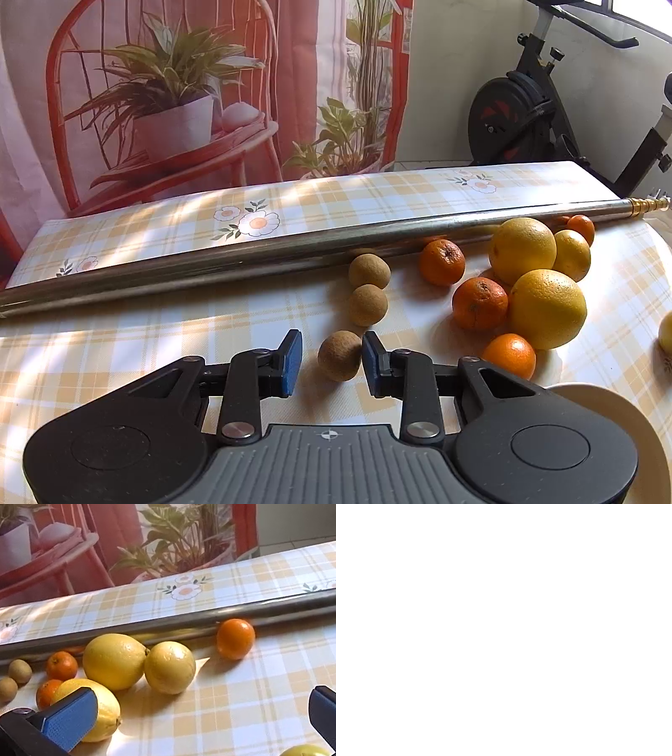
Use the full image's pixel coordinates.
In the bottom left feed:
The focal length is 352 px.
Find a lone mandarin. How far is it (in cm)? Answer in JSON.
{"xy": [236, 639], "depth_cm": 32.0}
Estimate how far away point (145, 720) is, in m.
0.293
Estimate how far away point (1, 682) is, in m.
0.325
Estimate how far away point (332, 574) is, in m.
0.420
